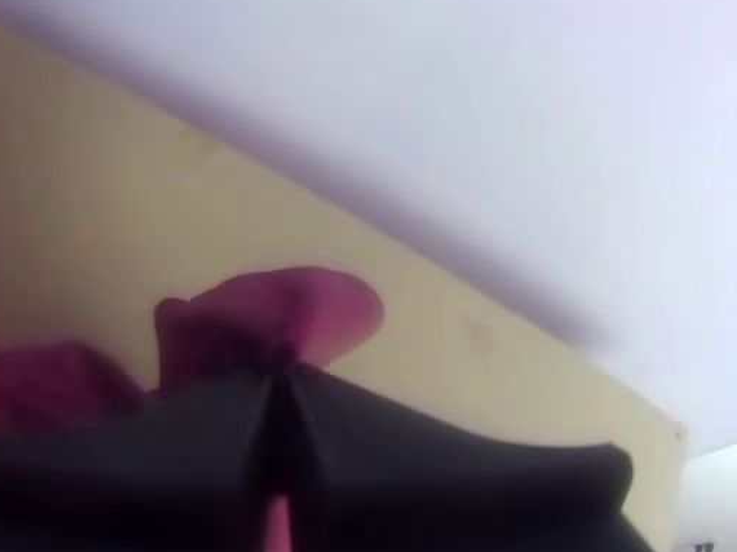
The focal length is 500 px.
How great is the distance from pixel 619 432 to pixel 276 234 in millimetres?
385

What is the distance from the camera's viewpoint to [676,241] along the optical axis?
0.46 meters

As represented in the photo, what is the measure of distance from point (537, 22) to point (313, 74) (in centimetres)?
23.4

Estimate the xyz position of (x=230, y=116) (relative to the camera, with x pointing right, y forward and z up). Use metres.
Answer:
(-0.164, 0.567, 0.193)

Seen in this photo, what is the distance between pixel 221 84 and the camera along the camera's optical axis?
52.9 cm

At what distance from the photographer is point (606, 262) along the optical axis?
0.52 m

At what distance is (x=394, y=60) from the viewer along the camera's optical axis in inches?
17.15

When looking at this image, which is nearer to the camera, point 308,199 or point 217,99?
point 308,199

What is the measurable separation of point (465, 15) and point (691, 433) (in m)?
0.74

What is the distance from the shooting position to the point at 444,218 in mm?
567

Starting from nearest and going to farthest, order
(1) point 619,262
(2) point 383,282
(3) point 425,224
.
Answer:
1. (2) point 383,282
2. (1) point 619,262
3. (3) point 425,224

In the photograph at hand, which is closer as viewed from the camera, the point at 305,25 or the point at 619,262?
the point at 305,25

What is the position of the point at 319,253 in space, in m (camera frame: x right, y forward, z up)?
(-0.041, 0.415, 0.019)

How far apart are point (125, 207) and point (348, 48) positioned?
25.3 centimetres

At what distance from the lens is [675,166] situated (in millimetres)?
397

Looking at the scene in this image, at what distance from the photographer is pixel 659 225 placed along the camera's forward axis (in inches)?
17.82

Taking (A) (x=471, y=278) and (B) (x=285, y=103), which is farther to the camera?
(A) (x=471, y=278)

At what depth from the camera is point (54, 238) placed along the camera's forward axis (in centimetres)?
33.5

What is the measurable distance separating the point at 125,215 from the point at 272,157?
0.26m

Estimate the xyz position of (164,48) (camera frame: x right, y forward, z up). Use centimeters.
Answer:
(-23.5, 51.2, 27.1)

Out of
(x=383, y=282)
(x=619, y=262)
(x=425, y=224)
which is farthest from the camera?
(x=425, y=224)

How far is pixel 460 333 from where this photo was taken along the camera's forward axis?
0.43 m

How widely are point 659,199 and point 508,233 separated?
177mm
